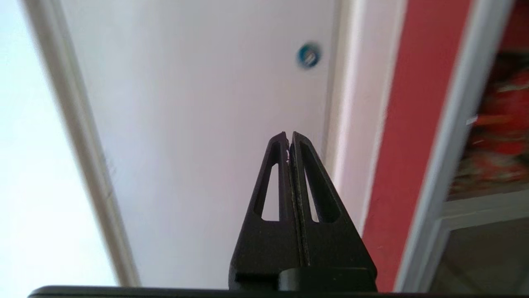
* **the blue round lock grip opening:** 0.054 meters
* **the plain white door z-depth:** 0.571 meters
